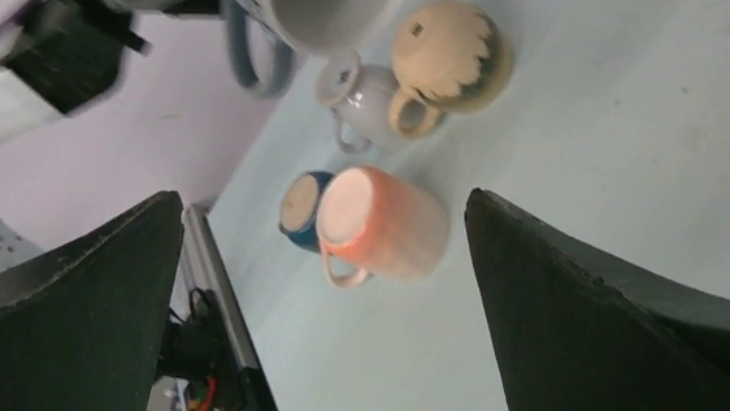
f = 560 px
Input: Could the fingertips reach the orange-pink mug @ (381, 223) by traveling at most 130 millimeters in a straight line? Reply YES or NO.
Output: NO
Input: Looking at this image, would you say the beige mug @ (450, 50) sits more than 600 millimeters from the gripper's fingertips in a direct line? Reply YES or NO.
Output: NO
